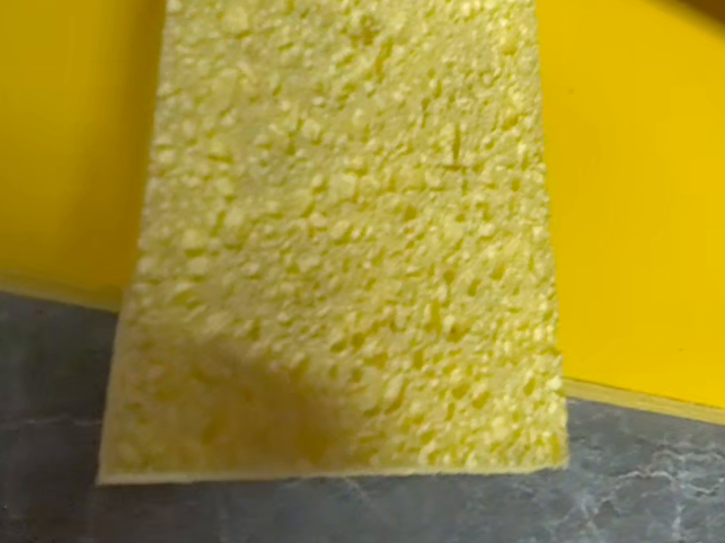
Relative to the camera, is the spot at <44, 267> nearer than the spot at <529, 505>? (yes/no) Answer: yes
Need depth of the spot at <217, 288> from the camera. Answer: ~12.4 cm
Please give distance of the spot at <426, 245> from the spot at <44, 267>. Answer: ~6.1 cm
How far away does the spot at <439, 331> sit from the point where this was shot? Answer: ~13.5 cm
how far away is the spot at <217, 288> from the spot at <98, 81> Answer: ~4.4 cm
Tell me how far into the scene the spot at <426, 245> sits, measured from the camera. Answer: ~13.9 cm
